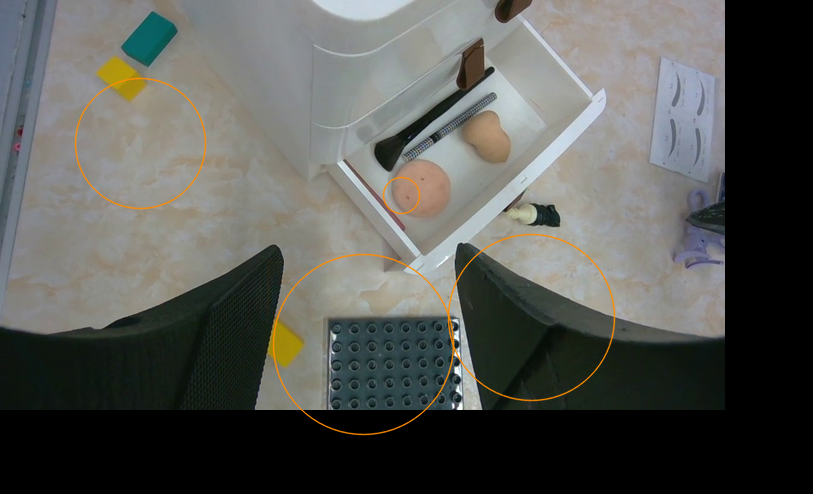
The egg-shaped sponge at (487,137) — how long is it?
about 5.4 centimetres
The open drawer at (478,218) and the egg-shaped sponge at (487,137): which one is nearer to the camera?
the open drawer
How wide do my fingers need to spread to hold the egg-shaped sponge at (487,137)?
about 3.3 centimetres
